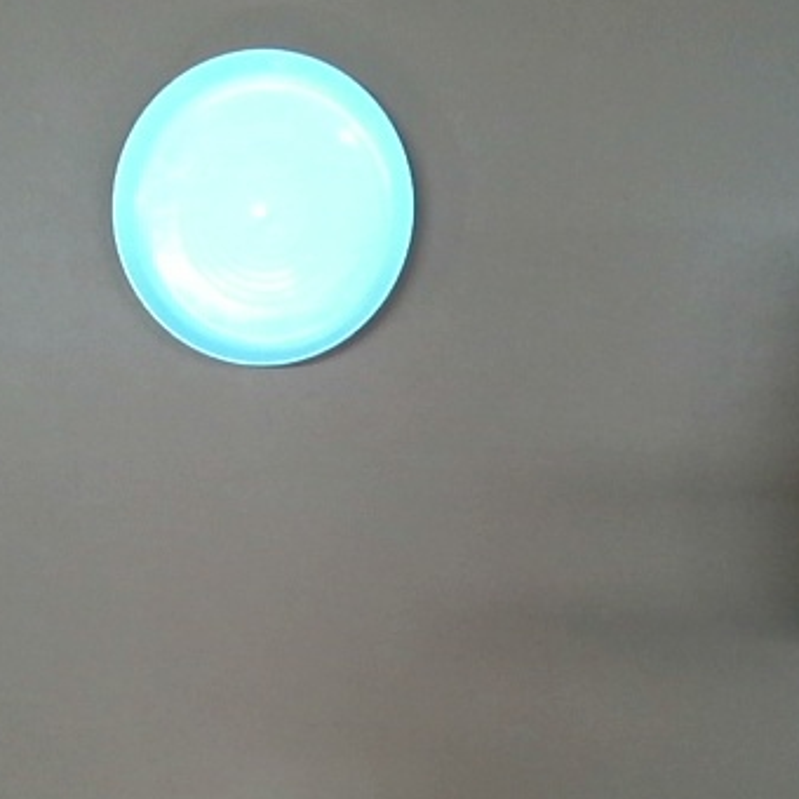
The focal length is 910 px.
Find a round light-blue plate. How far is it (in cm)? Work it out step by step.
Location: (264, 203)
Endpoints: (263, 50), (263, 367)
Size in pixels = 367 - 50 = 317 px
True size ≈ 18.8 cm
Depth = focal length · true size / size in pixels = 910 · 18.8 / 317 = 54.0 cm
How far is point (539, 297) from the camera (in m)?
0.567
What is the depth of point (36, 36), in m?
0.564
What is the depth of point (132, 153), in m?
0.559
